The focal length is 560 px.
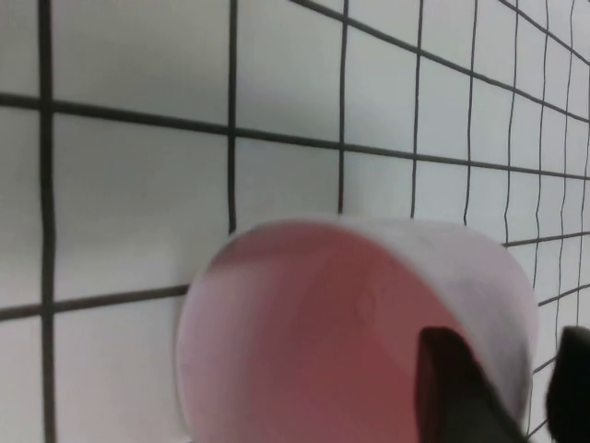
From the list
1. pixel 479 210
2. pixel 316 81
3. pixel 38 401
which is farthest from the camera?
pixel 479 210

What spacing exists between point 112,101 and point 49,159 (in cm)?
2.6

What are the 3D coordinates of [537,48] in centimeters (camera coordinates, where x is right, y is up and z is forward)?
(18.7, 14.1, 42.9)

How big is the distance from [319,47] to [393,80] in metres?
0.06

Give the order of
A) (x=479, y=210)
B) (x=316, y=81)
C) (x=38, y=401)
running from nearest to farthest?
(x=38, y=401) → (x=316, y=81) → (x=479, y=210)

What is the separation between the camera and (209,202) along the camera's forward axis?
196 millimetres

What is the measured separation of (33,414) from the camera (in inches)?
6.12

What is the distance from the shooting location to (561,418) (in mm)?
112

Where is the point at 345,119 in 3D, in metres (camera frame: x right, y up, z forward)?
(0.024, 0.052, 0.253)

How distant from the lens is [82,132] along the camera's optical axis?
0.16 m

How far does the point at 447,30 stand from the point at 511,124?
0.11 metres

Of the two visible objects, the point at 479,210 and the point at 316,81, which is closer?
the point at 316,81

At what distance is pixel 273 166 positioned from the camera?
221mm

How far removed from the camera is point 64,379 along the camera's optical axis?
0.16 meters

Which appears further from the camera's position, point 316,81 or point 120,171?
point 316,81

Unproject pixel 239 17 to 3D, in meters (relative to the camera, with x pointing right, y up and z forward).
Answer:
(-0.019, 0.077, 0.202)

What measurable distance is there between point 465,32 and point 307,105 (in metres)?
0.16

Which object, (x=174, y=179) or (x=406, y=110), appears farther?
(x=406, y=110)

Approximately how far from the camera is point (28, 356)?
0.503 feet

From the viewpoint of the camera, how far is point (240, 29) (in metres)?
0.20

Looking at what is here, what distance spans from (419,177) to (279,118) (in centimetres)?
11.4

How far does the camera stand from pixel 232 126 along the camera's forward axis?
20.2cm

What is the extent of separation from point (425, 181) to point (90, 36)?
202 mm
